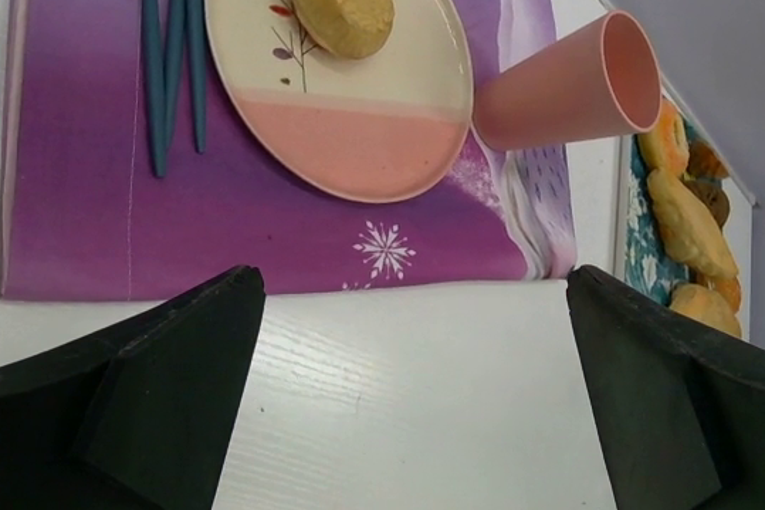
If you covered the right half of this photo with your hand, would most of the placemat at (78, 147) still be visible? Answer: yes
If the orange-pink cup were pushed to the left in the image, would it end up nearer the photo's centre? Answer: yes
